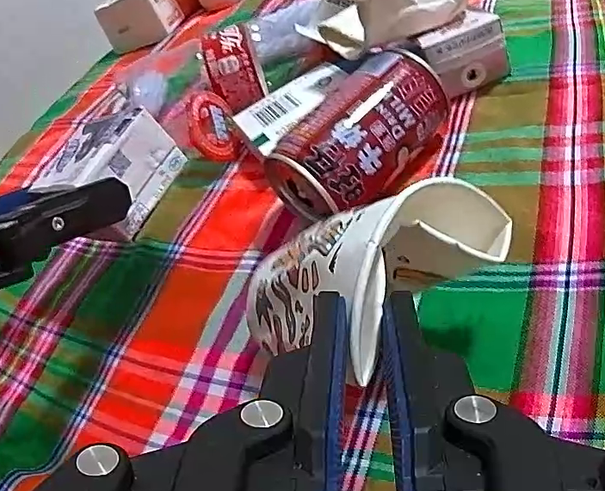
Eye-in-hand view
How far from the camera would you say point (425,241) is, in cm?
15.1 centimeters
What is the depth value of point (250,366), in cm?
21.4 centimeters
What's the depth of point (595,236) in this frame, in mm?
186 millimeters
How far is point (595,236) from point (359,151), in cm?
10.6 centimeters
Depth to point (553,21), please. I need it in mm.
293 millimeters
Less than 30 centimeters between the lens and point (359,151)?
yes
